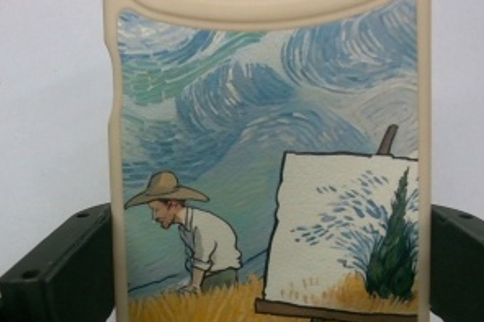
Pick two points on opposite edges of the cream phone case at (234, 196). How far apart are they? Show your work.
Actual size ≈ 7.2 cm
Endpoints: (113, 196), (429, 196)
Size in the image = 429 - 113 = 316 px
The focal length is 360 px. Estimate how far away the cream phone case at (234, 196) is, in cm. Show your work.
Depth = focal length * actual size / size in the image = 360 * 7.2 / 316 = 8.2 cm
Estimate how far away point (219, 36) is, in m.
0.078
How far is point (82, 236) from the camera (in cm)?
7.2
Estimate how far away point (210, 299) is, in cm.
7.9
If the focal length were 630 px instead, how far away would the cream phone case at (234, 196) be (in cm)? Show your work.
Depth = focal length * actual size / size in the image = 630 * 7.2 / 316 = 14.4 cm
